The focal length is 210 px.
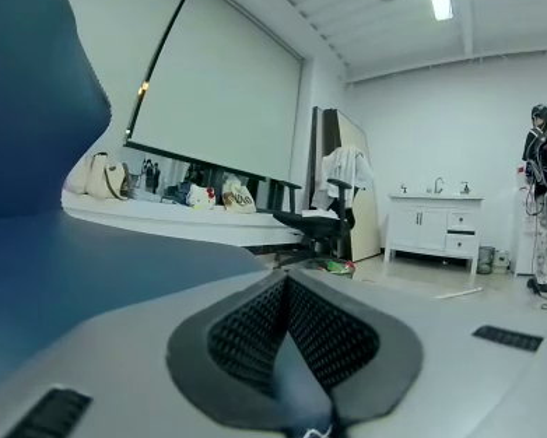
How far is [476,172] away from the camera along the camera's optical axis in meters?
1.946

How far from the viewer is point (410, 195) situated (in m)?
2.104

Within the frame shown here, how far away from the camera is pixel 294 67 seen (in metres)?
2.356

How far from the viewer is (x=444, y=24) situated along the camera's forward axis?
4.632 feet

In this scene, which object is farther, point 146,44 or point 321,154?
point 321,154

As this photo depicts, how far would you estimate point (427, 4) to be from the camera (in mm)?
1241

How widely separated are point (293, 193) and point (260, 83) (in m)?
1.306

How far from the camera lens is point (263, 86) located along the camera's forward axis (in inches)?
80.86

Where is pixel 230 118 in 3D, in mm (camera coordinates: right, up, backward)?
(-431, 952, -1849)

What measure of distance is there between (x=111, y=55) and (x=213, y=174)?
1.308 metres

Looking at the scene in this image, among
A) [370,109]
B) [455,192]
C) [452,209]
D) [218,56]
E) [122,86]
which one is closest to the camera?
[122,86]

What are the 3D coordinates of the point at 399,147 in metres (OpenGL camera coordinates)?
(1.818, 0.962, -2.609)

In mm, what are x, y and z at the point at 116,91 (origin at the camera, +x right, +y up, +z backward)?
(-1170, 857, -1159)

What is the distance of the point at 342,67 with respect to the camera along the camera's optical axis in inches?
108.31

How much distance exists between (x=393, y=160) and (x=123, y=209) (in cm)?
315.5

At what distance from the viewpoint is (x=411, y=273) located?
5.946 ft

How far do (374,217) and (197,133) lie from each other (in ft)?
7.884

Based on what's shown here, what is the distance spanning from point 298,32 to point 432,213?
2711 mm

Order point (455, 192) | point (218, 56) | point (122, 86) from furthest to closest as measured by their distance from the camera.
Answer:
point (455, 192)
point (218, 56)
point (122, 86)

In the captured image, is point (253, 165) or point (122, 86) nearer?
point (122, 86)

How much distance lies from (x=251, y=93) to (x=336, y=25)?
160.0 centimetres

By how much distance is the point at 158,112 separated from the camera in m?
1.398

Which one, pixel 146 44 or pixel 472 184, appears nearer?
pixel 146 44
